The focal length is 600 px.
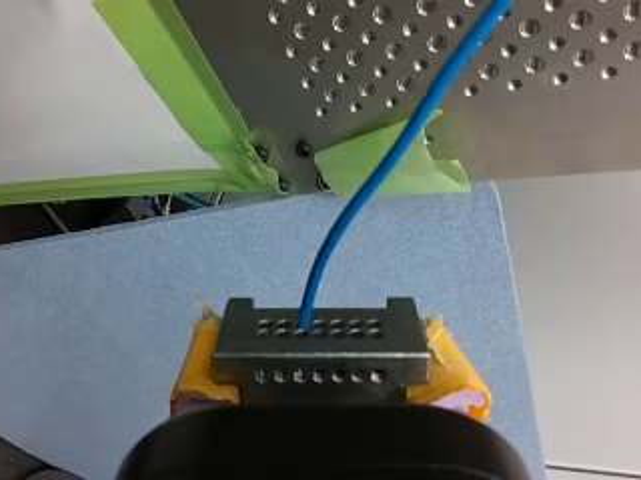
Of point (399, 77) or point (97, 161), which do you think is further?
point (97, 161)

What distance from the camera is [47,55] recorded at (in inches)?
13.71

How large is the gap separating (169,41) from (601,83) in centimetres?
21.2

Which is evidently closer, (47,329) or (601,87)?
(601,87)

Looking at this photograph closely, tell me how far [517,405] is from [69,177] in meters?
0.427

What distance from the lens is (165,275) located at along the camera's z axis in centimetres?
47.1

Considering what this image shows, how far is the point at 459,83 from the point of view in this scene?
0.297 meters

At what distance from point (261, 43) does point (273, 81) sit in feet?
0.079

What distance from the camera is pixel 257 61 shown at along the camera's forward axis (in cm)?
31.5

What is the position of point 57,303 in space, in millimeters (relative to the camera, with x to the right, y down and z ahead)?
(-227, 54, 516)

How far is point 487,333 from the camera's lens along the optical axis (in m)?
0.479

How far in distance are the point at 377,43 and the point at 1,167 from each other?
0.337 meters

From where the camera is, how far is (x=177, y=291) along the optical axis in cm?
48.4

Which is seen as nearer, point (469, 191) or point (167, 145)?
point (469, 191)

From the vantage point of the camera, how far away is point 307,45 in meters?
0.299

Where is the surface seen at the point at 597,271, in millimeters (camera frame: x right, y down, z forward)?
(257, 29, 565)

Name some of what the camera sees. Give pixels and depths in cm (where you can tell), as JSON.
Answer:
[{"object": "blue cable", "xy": [383, 171]}, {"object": "perforated table", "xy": [583, 91], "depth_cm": 28.6}]

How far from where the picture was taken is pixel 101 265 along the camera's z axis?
472mm
